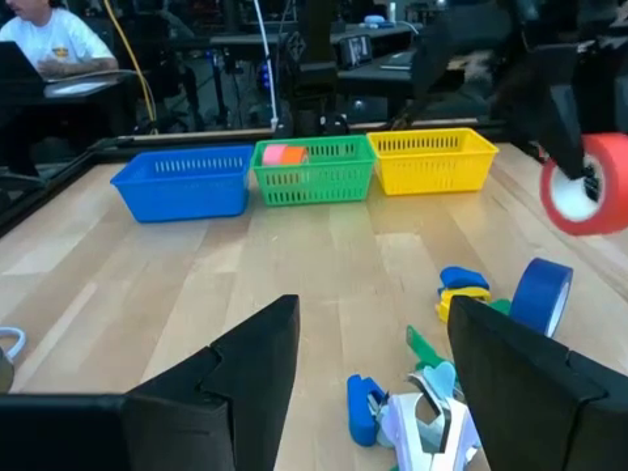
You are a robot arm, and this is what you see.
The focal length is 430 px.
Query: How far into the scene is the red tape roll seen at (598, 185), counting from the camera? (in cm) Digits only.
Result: 24.0
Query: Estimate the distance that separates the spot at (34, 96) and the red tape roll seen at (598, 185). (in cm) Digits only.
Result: 226.5
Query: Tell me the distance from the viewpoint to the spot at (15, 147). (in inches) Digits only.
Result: 96.1
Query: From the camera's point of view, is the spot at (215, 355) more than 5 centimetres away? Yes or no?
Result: Yes.
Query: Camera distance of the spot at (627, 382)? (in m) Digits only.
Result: 0.061
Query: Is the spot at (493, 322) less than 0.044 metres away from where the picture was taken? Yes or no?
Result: No.
